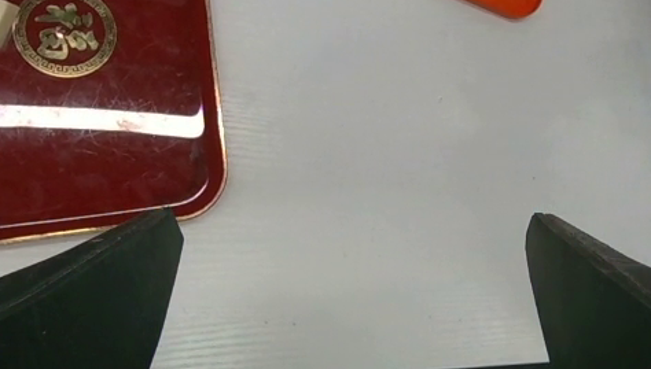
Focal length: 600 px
[INFO] line length the point at [120, 58] to the dark red tray near [58, 165]: 73 mm
[INFO] nearer item, the point at [154, 198] vs the point at [430, 7]: The point at [154, 198]
[INFO] the dark red tray near [58, 165] observed depth: 355 mm
[INFO] estimated depth of the point at [120, 58]: 366 mm
